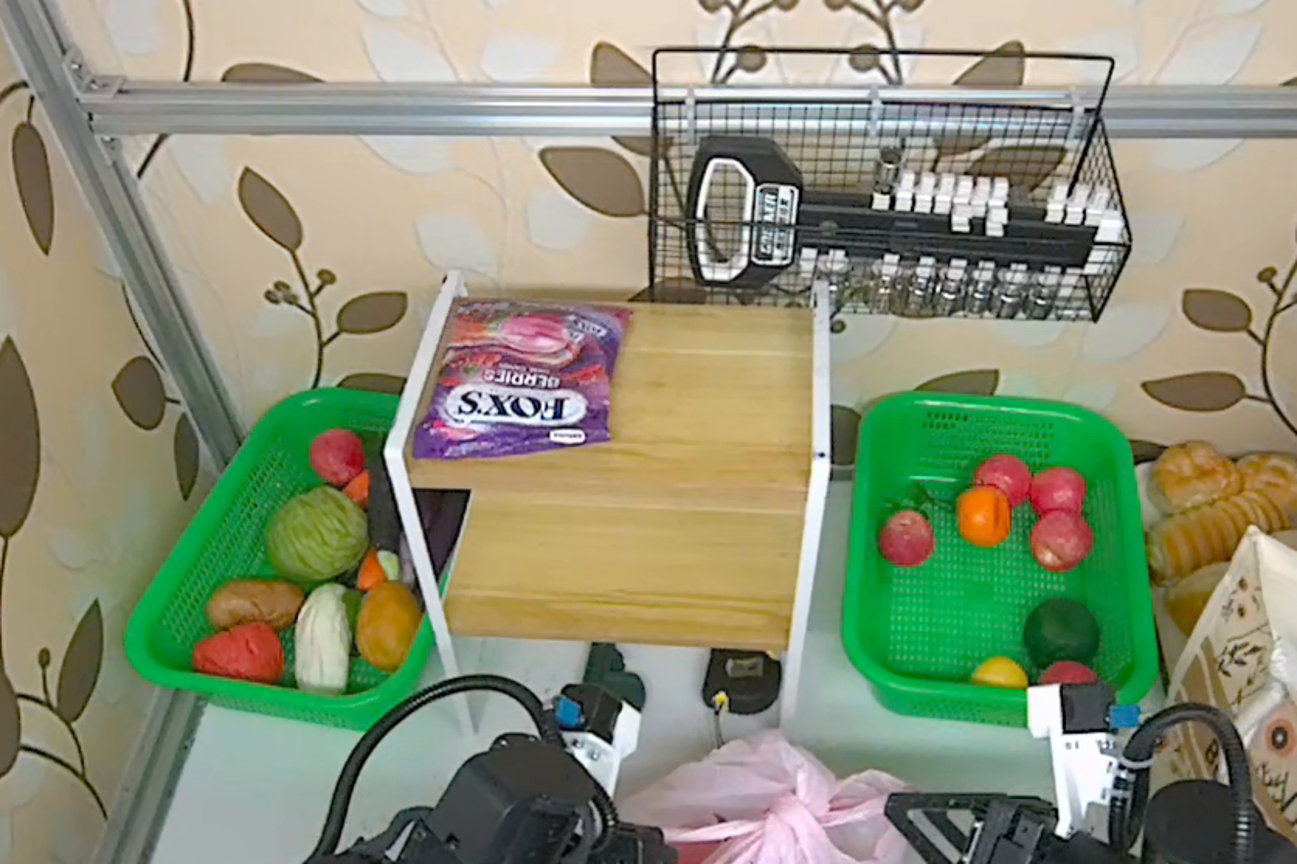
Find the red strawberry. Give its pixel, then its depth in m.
(233, 650), 0.997 m
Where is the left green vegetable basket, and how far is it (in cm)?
(295, 593), 106.7 cm
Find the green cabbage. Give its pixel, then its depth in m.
(317, 532), 1.058 m
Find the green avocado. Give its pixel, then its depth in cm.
(1054, 632), 102.8 cm
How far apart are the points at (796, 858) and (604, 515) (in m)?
0.390
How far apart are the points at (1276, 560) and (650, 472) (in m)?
0.426
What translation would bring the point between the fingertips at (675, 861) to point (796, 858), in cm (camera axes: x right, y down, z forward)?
7.5, -1.2, -4.2
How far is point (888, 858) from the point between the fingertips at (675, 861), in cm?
14.0
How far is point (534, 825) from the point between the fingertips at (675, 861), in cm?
21.0
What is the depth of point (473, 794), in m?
0.537
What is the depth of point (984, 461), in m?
1.176
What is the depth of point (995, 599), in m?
1.119
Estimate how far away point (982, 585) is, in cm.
112.8
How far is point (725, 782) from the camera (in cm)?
78.0
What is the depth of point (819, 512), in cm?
76.8
